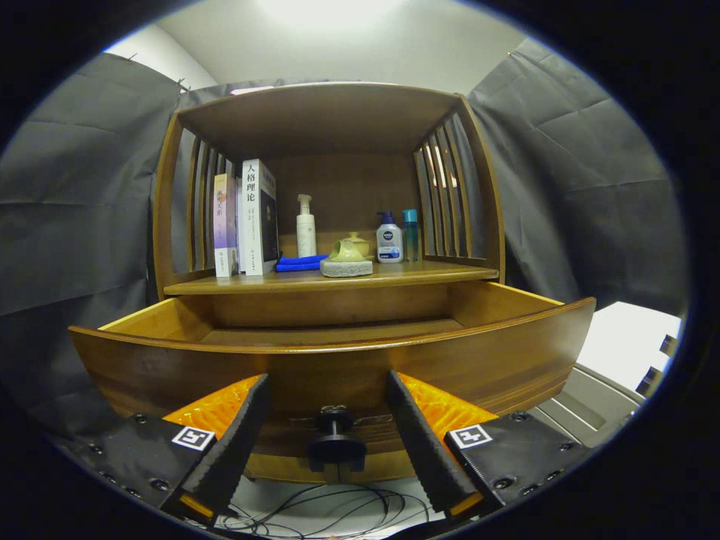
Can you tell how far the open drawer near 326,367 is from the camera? Approx. 0.130 m.
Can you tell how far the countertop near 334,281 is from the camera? Approx. 0.318 m.
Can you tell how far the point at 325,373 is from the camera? Approx. 0.130 m.
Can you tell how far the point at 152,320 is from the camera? Approx. 0.225 m.
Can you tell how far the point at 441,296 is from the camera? Approx. 0.487 m.
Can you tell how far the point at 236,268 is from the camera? Approx. 0.464 m.
